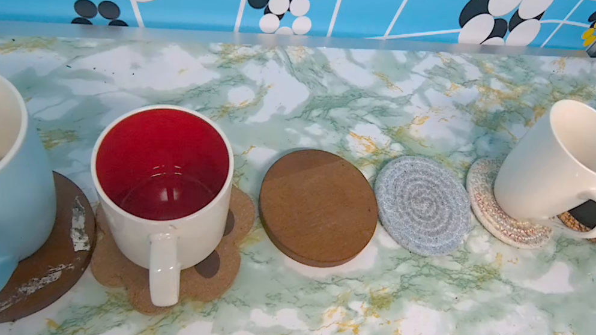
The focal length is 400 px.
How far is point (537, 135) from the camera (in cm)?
36.6
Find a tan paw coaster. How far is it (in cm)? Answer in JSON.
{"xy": [204, 280], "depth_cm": 31.4}
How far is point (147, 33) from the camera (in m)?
0.441
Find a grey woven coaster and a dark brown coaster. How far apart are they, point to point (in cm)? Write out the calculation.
Grey woven coaster: at (424, 205), depth ~ 40.5 cm
Dark brown coaster: at (316, 197), depth ~ 37.1 cm
Offset in the image plane ~ 10.8 cm
Depth offset = 40.5 - 37.1 = 3.4 cm
Total distance = sqrt(offset in the image plane**2 + depth offset**2) = sqrt(10.8**2 + 3.4**2) = 11.3 cm
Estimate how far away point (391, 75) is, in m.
0.498
